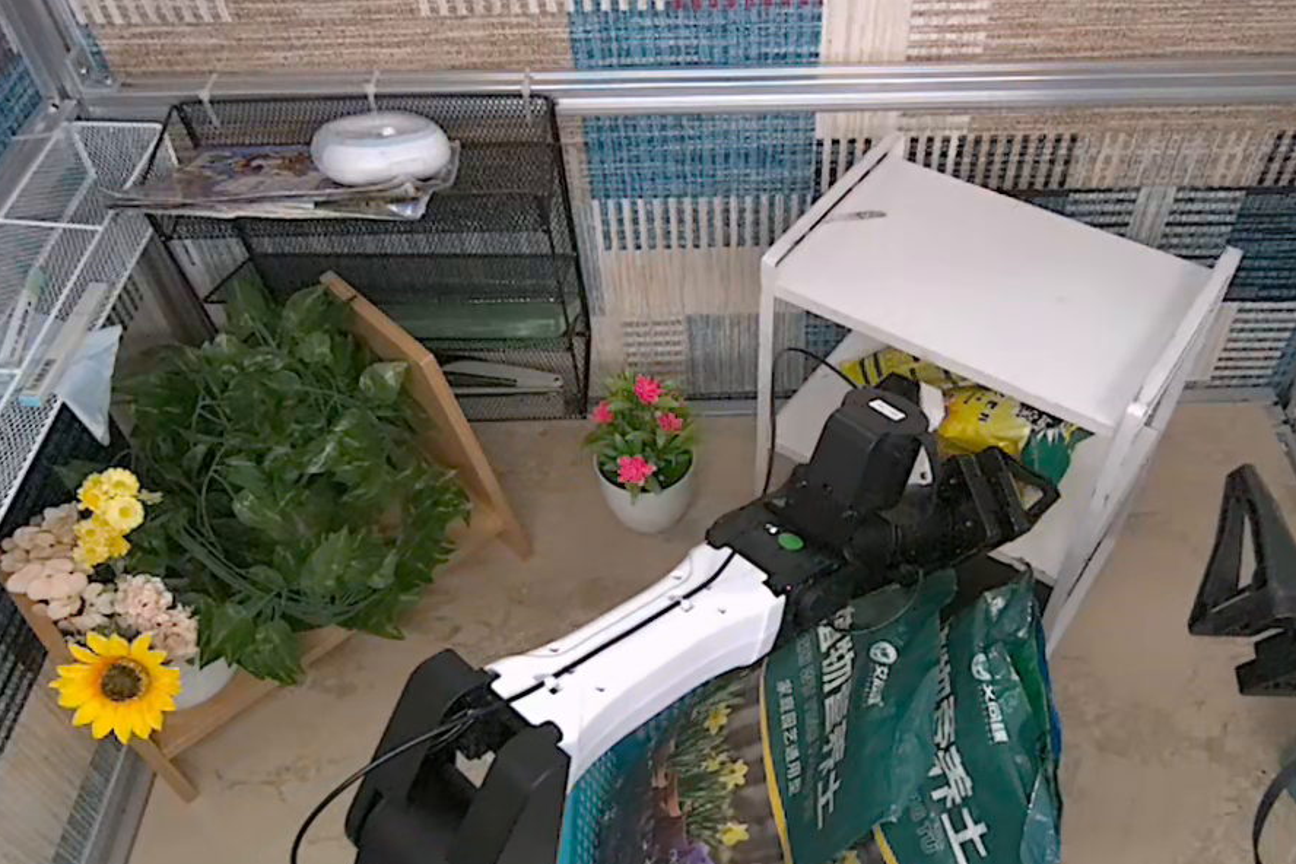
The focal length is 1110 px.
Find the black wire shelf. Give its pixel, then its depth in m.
(432, 209), 0.851 m
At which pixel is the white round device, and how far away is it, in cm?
(359, 145), 88.5 cm
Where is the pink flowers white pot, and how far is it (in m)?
(644, 447), 1.008 m
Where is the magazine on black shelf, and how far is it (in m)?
(272, 183), 0.906 m
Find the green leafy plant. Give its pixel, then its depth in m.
(285, 476), 0.862 m
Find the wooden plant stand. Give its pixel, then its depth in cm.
(488, 505), 102.5 cm
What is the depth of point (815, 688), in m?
0.794
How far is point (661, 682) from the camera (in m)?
0.588
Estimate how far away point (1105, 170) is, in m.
1.053
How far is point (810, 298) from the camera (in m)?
0.827
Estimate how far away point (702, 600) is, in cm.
61.6
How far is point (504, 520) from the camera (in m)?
1.040
